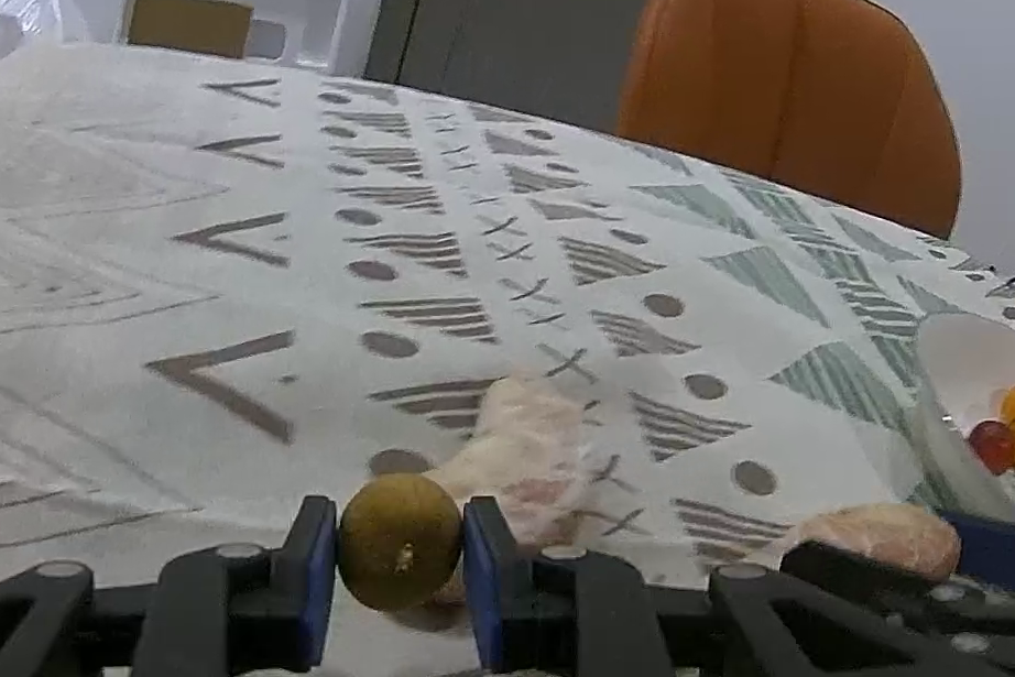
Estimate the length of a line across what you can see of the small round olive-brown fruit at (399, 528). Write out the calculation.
True span ≈ 2.5 cm
Edge pixels: (399, 472), (399, 611)
Apparent span = 611 − 472 = 139 px
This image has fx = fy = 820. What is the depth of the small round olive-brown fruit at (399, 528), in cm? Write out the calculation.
Depth = focal length × true span ÷ apparent span = 820 × 2.5 ÷ 139 = 14.7 cm
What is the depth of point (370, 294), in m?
0.285
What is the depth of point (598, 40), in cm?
163.6
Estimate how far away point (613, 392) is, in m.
0.275
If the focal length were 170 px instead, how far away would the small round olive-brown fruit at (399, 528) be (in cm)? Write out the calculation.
Depth = focal length × true span ÷ apparent span = 170 × 2.5 ÷ 139 = 3.1 cm
